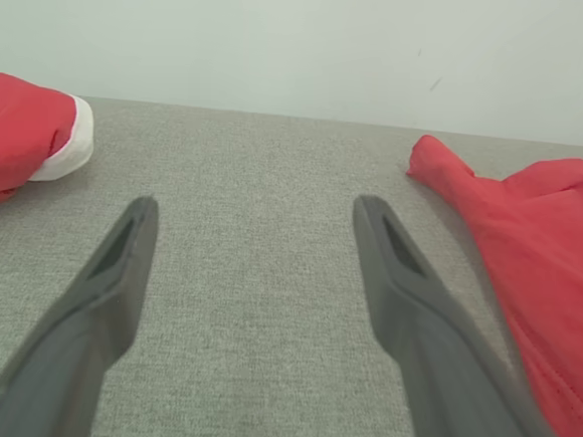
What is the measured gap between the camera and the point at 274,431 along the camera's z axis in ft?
0.633

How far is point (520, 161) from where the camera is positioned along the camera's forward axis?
1.446 feet

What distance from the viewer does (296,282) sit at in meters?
0.254

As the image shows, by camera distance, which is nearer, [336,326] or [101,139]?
[336,326]

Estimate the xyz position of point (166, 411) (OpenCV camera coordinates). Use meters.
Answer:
(-0.049, 0.076, 0.191)

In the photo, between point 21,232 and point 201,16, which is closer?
point 21,232

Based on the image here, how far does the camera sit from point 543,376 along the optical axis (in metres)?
0.220

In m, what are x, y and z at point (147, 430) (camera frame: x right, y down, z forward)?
(-0.055, 0.081, 0.184)

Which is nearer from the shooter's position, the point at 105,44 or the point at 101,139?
the point at 101,139

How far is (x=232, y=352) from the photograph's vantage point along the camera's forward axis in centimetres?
21.6

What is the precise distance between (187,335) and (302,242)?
9.0 cm

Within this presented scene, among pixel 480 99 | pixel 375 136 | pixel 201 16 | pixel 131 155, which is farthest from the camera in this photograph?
pixel 480 99

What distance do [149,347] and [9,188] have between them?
4.87 inches

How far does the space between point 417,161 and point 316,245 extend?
118 millimetres

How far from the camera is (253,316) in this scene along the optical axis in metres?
0.232

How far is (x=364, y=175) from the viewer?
360 mm

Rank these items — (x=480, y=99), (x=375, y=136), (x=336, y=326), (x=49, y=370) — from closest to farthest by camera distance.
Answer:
(x=49, y=370), (x=336, y=326), (x=375, y=136), (x=480, y=99)

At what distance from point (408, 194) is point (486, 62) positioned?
36.6 cm

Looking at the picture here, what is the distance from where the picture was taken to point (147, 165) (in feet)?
1.074

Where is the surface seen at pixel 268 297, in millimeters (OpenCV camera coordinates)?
(-11, 39, 242)

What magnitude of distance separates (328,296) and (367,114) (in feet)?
1.425

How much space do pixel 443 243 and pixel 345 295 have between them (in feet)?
0.279

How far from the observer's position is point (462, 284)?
0.896 ft
